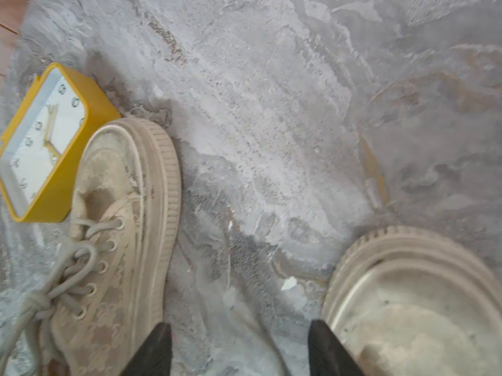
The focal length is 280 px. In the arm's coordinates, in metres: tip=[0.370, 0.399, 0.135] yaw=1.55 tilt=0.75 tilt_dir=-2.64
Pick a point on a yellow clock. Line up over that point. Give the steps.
Yellow clock: pixel (65, 107)
Going straight down, the gripper lands at: (313, 282)
Offset right in the image ≈ -0.236 m
Offset up in the image ≈ 0.149 m
Image right, in the arm's axes = (cos(yaw), sin(yaw)) = (cos(1.55), sin(1.55)) = (0.021, 1.000)
Image up, in the arm's axes = (-sin(yaw), cos(yaw)) = (-1.000, 0.021)
Move = offset right · image right + offset up · image up = -0.236 · (0.021, 1.000) + 0.149 · (-1.000, 0.021) = (-0.154, -0.233) m
Target = tip + move = (0.370, 0.399) + (-0.154, -0.233) = (0.216, 0.166) m
Length of the move = √((-0.154)² + (-0.233)²) = 0.279 m
Already lined up (within 0.02 m)? 0.279 ≥ 0.02, so no
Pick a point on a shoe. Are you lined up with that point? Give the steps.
Shoe: pixel (88, 320)
Going straight down, the gripper lands at: (313, 282)
Offset right in the image ≈ -0.139 m
Offset up in the image ≈ -0.023 m
Image right, in the arm's axes = (cos(yaw), sin(yaw)) = (cos(1.55), sin(1.55)) = (0.021, 1.000)
Image up, in the arm's axes = (-sin(yaw), cos(yaw)) = (-1.000, 0.021)
Move = offset right · image right + offset up · image up = -0.139 · (0.021, 1.000) + (-0.023) · (-1.000, 0.021) = (0.020, -0.139) m
Target = tip + move = (0.370, 0.399) + (0.020, -0.139) = (0.390, 0.260) m
Length of the move = √(0.020² + (-0.139)²) = 0.140 m
Lined up (within 0.02 m)? 0.140 ≥ 0.02, so no
